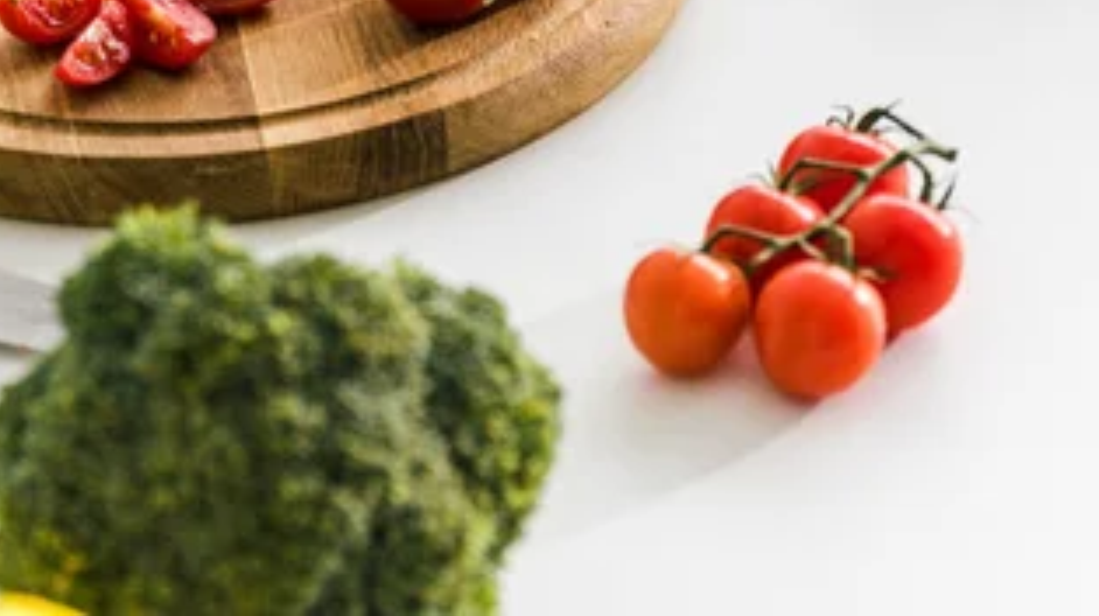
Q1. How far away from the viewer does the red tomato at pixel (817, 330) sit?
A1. 117.1 cm

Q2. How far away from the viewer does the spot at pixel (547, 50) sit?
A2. 131.0 cm

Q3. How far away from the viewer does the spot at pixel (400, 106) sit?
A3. 128.5 cm

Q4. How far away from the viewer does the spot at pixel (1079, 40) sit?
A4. 134.6 cm

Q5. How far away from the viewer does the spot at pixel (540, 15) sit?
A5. 132.9 cm

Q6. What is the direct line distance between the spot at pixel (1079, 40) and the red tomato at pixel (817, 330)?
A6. 21.8 cm

